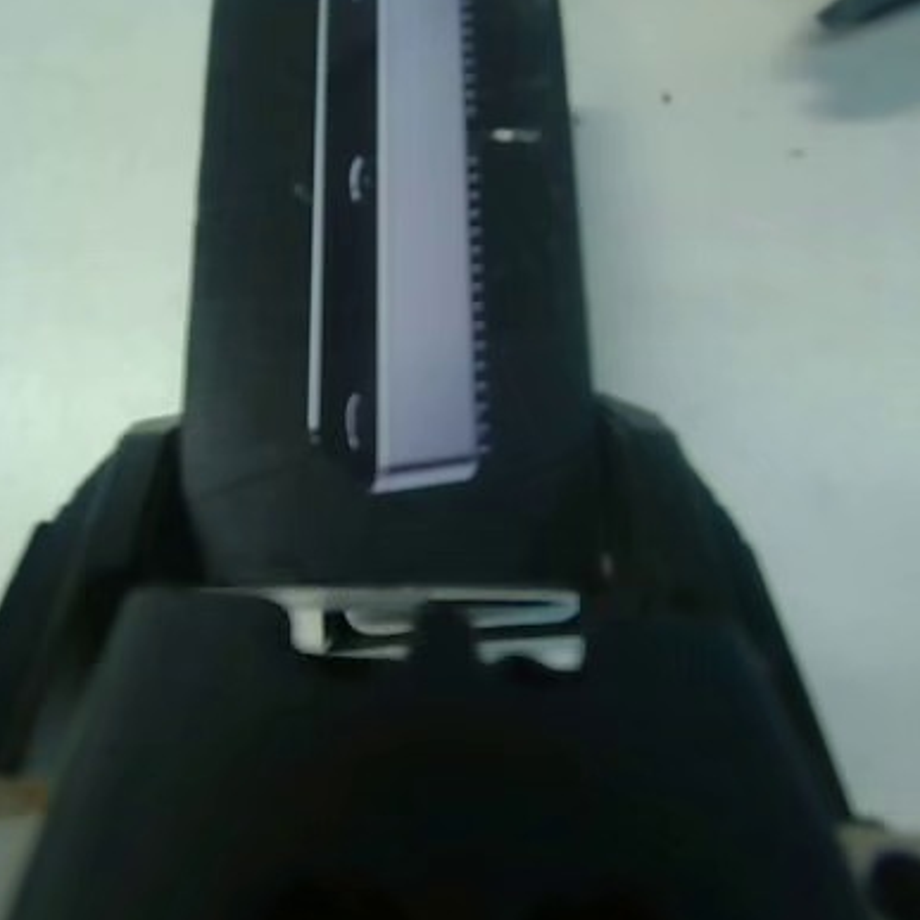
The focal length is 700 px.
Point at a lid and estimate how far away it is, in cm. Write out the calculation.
Pixel: (381, 210)
Endpoints: (198, 244), (578, 244)
Span in pixels = 578 − 198 = 380 px
Real span ≈ 5.4 cm
Distance = focal length × real span / span in pixels = 700 × 5.4 / 380 = 9.9 cm
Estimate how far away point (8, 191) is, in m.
0.158
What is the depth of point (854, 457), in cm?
14.9
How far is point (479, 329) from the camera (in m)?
0.096
